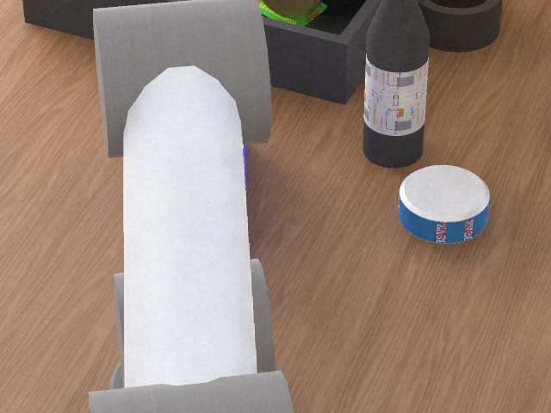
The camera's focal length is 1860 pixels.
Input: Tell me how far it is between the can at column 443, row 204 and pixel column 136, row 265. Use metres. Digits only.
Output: 0.58
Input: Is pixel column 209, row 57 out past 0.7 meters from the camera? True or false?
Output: True
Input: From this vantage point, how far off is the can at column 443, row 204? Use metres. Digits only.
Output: 1.74
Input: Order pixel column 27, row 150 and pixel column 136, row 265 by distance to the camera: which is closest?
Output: pixel column 136, row 265
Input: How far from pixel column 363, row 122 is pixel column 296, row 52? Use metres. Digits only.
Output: 0.10
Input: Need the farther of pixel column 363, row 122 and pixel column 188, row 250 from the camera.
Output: pixel column 363, row 122
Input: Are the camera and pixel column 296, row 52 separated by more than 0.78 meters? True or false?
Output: True
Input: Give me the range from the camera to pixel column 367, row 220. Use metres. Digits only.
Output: 1.78
